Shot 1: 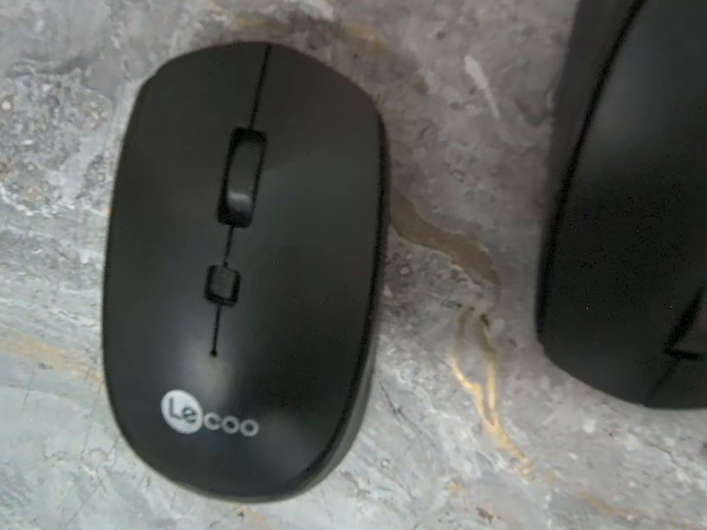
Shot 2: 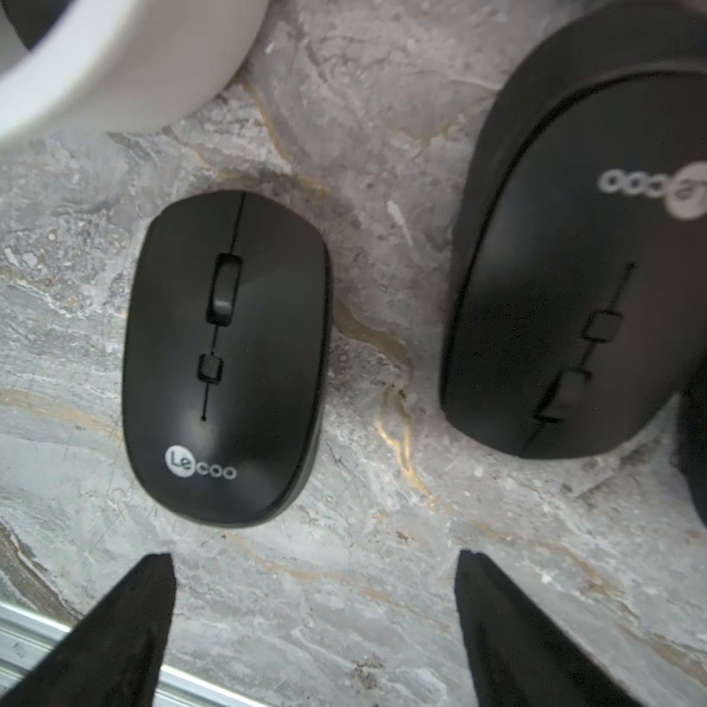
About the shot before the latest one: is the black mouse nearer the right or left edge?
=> Left
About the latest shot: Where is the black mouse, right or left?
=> Left
